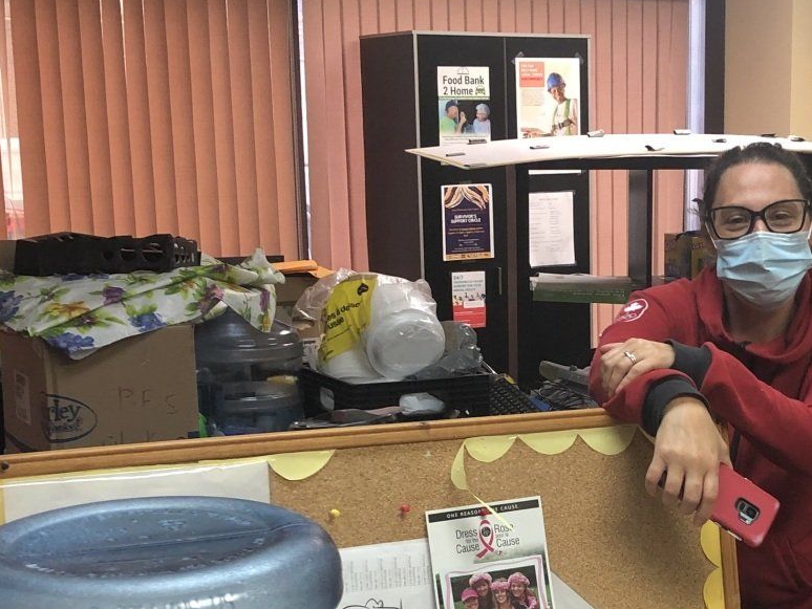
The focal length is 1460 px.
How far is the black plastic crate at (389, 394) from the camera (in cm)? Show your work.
Edges: (300, 390), (491, 390)
True size ≈ 36.4 cm
Apparent size = 491 - 300 = 191 px
Distance = focal length × true size / apparent size = 1460 × 36.4 / 191 = 278.2 cm
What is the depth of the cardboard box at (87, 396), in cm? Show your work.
Edges: (1, 391), (196, 381)
True size ≈ 35.7 cm
Apparent size = √((196 - 1)² + (391 - 381)²) = 195 px
Distance = focal length × true size / apparent size = 1460 × 35.7 / 195 = 267.3 cm
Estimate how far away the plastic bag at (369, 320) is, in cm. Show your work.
Edges: (294, 326), (443, 327)
True size ≈ 28.1 cm
Apparent size = √((443 - 294)² + (327 - 326)²) = 149 px
Distance = focal length × true size / apparent size = 1460 × 28.1 / 149 = 275.3 cm
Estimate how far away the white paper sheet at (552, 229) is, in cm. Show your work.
Edges: (550, 191), (552, 268)
True size ≈ 29.8 cm
Apparent size = √((552 - 550)² + (268 - 191)²) = 77 px
Distance = focal length × true size / apparent size = 1460 × 29.8 / 77 = 565.0 cm
